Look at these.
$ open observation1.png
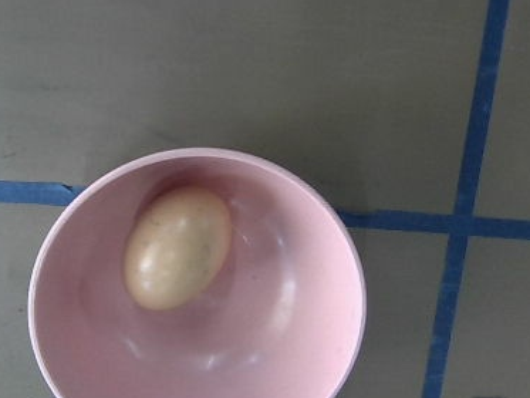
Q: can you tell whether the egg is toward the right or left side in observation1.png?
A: left
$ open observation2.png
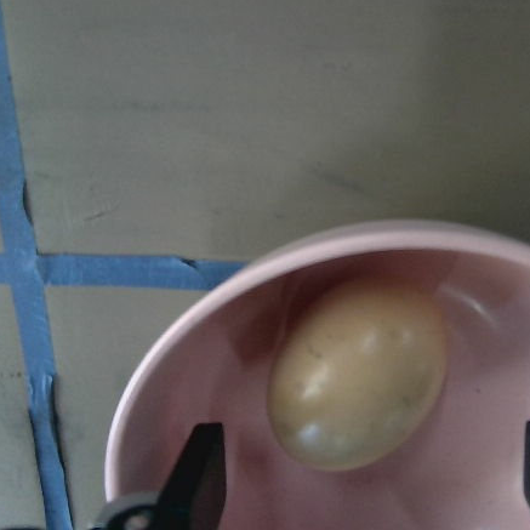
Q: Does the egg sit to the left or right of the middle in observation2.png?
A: right
